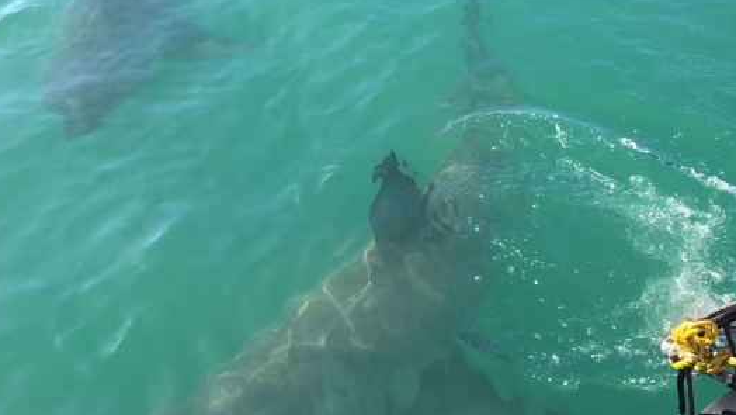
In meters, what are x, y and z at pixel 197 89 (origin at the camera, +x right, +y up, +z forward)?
(-2.76, 1.90, 11.39)

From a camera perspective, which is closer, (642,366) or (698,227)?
(642,366)

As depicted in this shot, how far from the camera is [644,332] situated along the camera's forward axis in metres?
7.74

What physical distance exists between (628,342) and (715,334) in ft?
9.90

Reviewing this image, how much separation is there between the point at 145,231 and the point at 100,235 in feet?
1.89

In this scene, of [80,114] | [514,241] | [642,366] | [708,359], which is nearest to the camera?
[708,359]

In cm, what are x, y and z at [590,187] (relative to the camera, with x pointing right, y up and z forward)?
(288, 25, 943)

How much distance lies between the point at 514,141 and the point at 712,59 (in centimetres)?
372

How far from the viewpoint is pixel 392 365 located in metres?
7.67

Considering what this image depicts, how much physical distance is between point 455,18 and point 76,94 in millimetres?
6544

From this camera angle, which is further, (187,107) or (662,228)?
(187,107)

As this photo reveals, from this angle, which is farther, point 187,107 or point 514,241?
point 187,107

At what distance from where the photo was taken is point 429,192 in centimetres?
950

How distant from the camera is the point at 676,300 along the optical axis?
8.00 metres

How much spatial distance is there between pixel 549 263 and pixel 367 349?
2447 mm

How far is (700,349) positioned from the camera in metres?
4.70

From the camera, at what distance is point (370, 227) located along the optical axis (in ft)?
29.9

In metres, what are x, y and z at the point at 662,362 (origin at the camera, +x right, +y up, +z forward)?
(3.03, -1.60, 7.47)

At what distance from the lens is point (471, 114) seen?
1073 centimetres

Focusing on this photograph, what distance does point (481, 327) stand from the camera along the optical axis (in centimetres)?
799

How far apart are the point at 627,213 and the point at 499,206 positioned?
155 cm

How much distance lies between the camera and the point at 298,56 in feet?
39.5

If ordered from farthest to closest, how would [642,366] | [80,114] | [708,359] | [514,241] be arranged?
[80,114] → [514,241] → [642,366] → [708,359]
